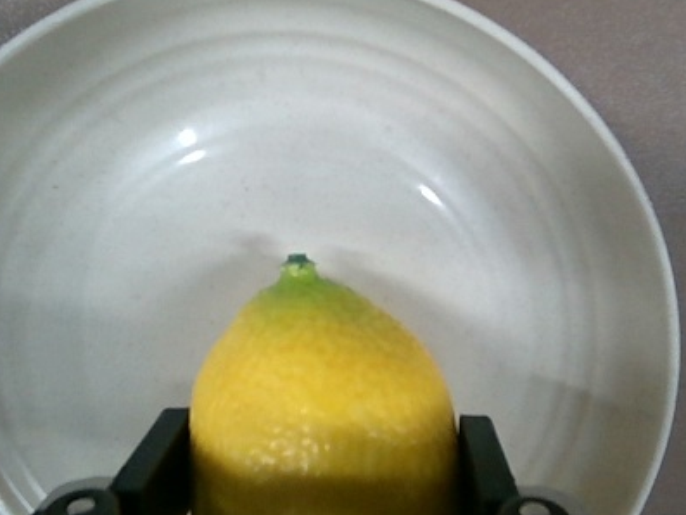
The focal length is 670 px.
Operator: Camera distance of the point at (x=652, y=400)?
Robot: approximately 16.7 cm
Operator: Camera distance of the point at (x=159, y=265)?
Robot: approximately 17.4 cm
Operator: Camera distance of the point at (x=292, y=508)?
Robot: approximately 13.0 cm
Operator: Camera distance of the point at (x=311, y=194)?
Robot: approximately 17.1 cm
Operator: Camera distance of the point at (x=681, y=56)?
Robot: approximately 17.1 cm
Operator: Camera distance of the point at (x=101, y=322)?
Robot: approximately 17.7 cm
